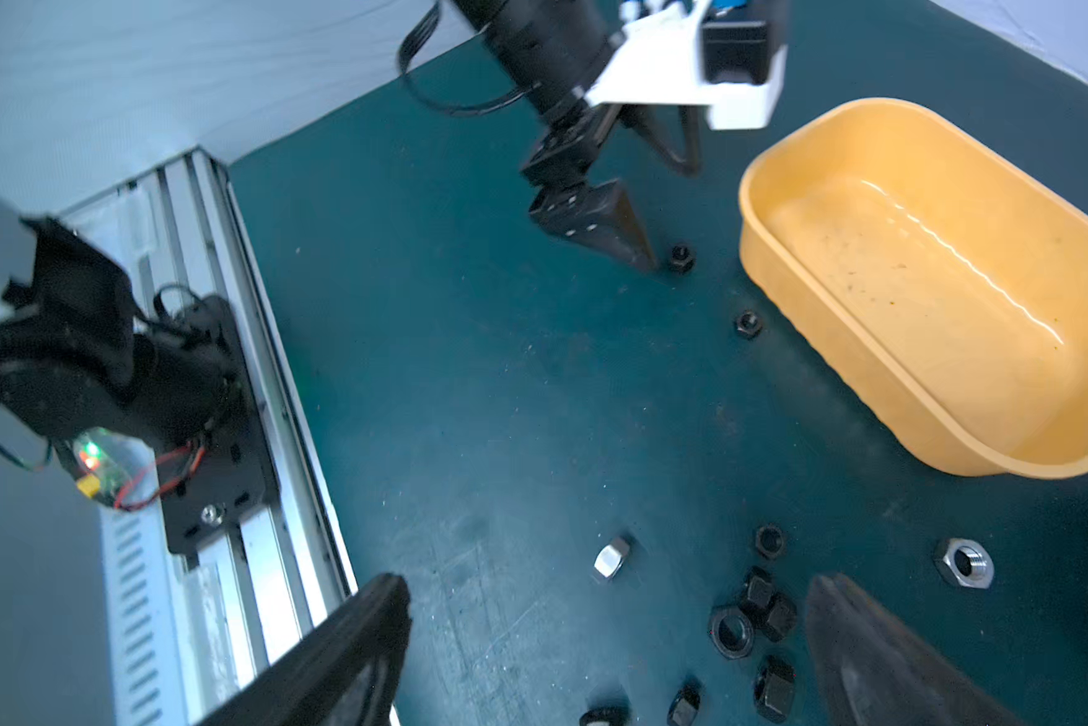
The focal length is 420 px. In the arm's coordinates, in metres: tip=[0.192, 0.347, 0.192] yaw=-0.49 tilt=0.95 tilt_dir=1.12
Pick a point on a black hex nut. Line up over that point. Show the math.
Black hex nut: at (780, 621)
Spot straight below the gripper: (617, 602)
Error right in the image ~ 0.091 m
Error up in the image ~ -0.007 m
Image right, in the arm's axes = (cos(yaw), sin(yaw)) = (cos(-0.49), sin(-0.49)) = (0.882, -0.471)
Image up, in the arm's axes = (-sin(yaw), cos(yaw)) = (0.471, 0.882)
Move = error right * image right + error up * image up = 0.091 * (0.882, -0.471) + (-0.007) * (0.471, 0.882) = (0.077, -0.049) m
New position = tip + move = (0.192, 0.347) + (0.077, -0.049) = (0.269, 0.298) m
Distance to move = sqrt(0.077**2 + (-0.049)**2) = 0.091 m
Lined up before the move (within 0.02 m)? 0.091 >= 0.02, so no
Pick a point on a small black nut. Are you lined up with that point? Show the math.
Small black nut: at (746, 321)
Spot straight below the gripper: (617, 602)
Error right in the image ~ 0.103 m
Error up in the image ~ 0.182 m
Image right, in the arm's axes = (cos(yaw), sin(yaw)) = (cos(-0.49), sin(-0.49)) = (0.882, -0.471)
Image up, in the arm's axes = (-sin(yaw), cos(yaw)) = (0.471, 0.882)
Move = error right * image right + error up * image up = 0.103 * (0.882, -0.471) + 0.182 * (0.471, 0.882) = (0.177, 0.112) m
New position = tip + move = (0.192, 0.347) + (0.177, 0.112) = (0.369, 0.459) m
Distance to move = sqrt(0.177**2 + 0.112**2) = 0.209 m
Lined up (within 0.02 m)? 0.209 >= 0.02, so no
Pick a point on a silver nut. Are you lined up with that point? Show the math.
Silver nut: at (961, 556)
Spot straight below the gripper: (617, 602)
Error right in the image ~ 0.205 m
Error up in the image ~ 0.026 m
Image right, in the arm's axes = (cos(yaw), sin(yaw)) = (cos(-0.49), sin(-0.49)) = (0.882, -0.471)
Image up, in the arm's axes = (-sin(yaw), cos(yaw)) = (0.471, 0.882)
Move = error right * image right + error up * image up = 0.205 * (0.882, -0.471) + 0.026 * (0.471, 0.882) = (0.193, -0.074) m
New position = tip + move = (0.192, 0.347) + (0.193, -0.074) = (0.385, 0.273) m
Distance to move = sqrt(0.193**2 + (-0.074)**2) = 0.207 m
Lined up (within 0.02 m)? 0.207 >= 0.02, so no
